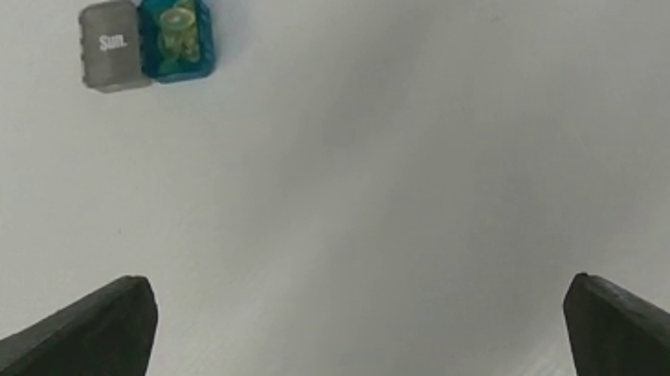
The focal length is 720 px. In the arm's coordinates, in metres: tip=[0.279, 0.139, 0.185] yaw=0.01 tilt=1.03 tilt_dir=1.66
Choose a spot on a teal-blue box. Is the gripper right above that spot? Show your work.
Teal-blue box: pixel (178, 50)
Where the gripper would land: (413, 300)
Error right in the picture ≈ -0.103 m
Error up in the picture ≈ 0.112 m
Picture right, in the arm's axes = (cos(yaw), sin(yaw)) = (cos(0.01), sin(0.01)) = (1.000, 0.010)
Picture up, in the arm's axes = (-sin(yaw), cos(yaw)) = (-0.010, 1.000)
Move = error right × picture right + error up × picture up = -0.103 × (1.000, 0.010) + 0.112 × (-0.010, 1.000) = (-0.104, 0.111) m
New position = tip + move = (0.279, 0.139) + (-0.104, 0.111) = (0.175, 0.250) m
Distance to move = √((-0.104)² + 0.111²) = 0.152 m
Lined up (within 0.02 m)? 0.152 ≥ 0.02, so no
